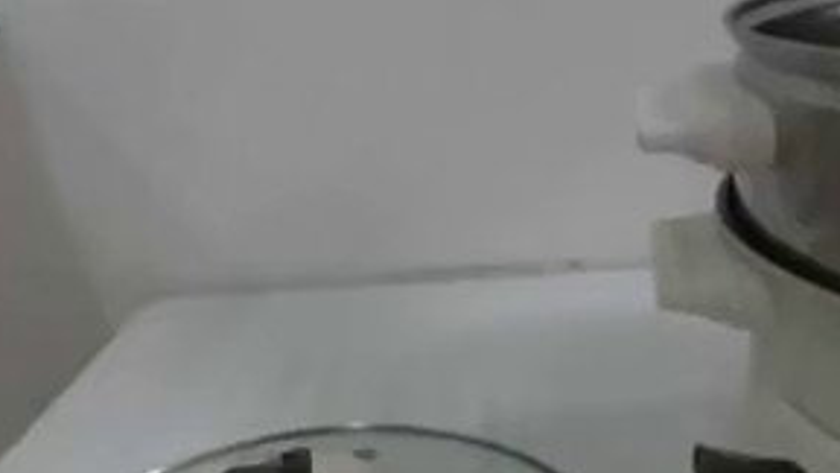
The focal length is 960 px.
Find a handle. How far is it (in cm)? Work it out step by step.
Location: (710, 121)
Edge pixels: (640, 118), (774, 118)
Size in the image = 774 - 640 = 134 px
Actual size ≈ 4.5 cm
Distance = focal length * actual size / size in the image = 960 * 4.5 / 134 = 32.2 cm
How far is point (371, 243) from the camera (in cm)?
72.6
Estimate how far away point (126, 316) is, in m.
0.760
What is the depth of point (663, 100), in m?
0.335
